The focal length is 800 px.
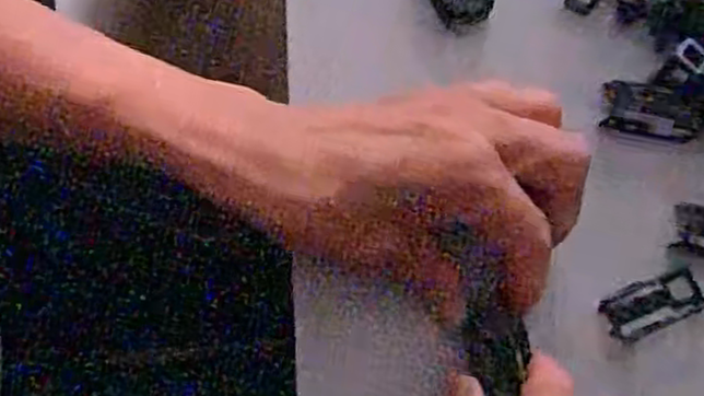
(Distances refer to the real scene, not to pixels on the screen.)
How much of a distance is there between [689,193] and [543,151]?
0.09 meters

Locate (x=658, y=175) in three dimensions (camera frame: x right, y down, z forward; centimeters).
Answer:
(12.5, -0.9, 33.6)

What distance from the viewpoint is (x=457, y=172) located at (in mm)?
264

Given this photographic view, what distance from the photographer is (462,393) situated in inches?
11.69

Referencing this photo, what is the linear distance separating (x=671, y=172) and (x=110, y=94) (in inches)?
8.89

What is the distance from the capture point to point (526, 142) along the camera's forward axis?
286 millimetres

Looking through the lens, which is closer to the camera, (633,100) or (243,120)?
(243,120)

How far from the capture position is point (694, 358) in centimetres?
32.8

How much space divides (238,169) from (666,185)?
17.8 centimetres

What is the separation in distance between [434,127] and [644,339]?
132 millimetres

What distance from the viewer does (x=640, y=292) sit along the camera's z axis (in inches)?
13.03

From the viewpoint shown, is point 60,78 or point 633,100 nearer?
point 60,78

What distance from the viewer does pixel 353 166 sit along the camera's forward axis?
26.9 centimetres

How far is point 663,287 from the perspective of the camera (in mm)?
331

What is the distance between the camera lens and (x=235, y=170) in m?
0.28

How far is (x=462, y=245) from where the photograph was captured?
284 millimetres

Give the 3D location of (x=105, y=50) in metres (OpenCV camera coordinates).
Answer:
(-0.095, -0.057, 0.301)

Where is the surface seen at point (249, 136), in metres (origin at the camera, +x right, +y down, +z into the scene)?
(-0.036, -0.022, 0.277)

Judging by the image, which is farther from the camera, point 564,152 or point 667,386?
point 667,386

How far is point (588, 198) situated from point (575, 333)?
2.17 inches

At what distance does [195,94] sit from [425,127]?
0.09 metres
